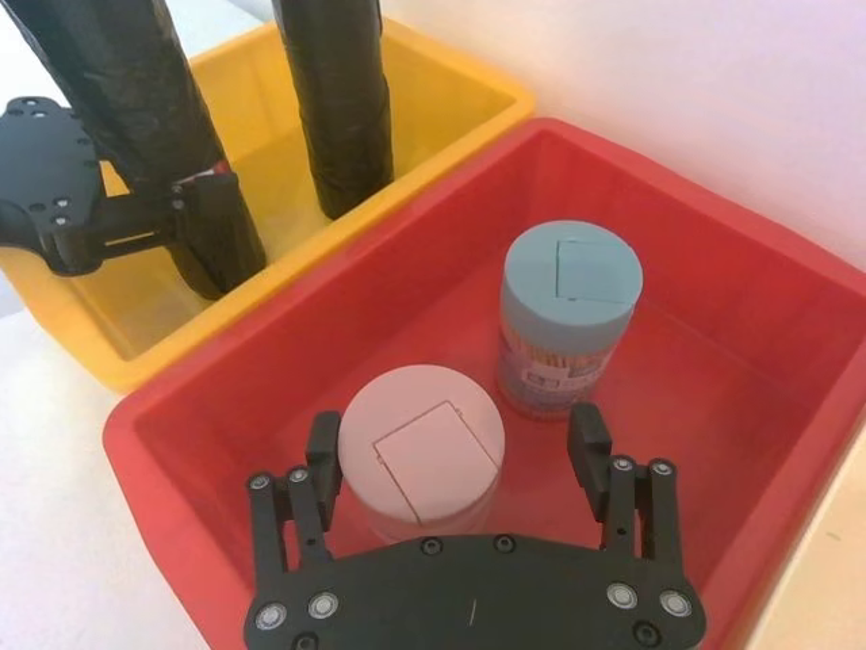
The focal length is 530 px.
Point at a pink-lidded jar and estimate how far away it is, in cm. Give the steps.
Location: (422, 444)
Opposite edges: (338, 444), (505, 444)
Span in pixels = 505 − 338 = 167 px
True span ≈ 5.0 cm
Distance from the camera = focal length × true span / span in pixels = 530 × 5.0 / 167 = 15.9 cm
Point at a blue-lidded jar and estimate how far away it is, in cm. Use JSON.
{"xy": [567, 290], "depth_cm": 17.9}
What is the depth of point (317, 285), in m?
0.206
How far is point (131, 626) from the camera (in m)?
0.207
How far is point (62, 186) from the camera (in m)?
0.200
